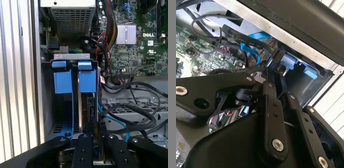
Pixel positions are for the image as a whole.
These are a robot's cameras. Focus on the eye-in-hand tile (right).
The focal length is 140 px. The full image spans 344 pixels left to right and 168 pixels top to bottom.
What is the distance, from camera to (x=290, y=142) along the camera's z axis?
0.257ft

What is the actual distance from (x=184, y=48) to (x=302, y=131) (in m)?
0.312

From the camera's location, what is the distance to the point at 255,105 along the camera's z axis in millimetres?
112

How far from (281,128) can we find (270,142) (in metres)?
0.014

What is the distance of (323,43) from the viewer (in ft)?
0.440

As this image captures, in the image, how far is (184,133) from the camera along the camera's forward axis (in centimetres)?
6.6

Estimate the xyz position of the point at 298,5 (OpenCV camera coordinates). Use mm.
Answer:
(35, -71, 123)

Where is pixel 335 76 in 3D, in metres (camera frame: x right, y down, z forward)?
(0.085, -0.008, 0.150)

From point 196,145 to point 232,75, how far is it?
0.057m

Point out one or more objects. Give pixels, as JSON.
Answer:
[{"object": "flat black wire", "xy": [248, 38]}]

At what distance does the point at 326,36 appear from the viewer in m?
0.131

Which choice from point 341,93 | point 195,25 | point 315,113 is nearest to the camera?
point 315,113

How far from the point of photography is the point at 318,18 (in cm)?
12.7

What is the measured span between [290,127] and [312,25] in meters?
0.097

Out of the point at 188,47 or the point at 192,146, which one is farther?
the point at 188,47

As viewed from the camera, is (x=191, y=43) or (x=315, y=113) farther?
(x=191, y=43)

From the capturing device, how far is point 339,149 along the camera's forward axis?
8.4 cm

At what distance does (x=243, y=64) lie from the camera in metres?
0.310
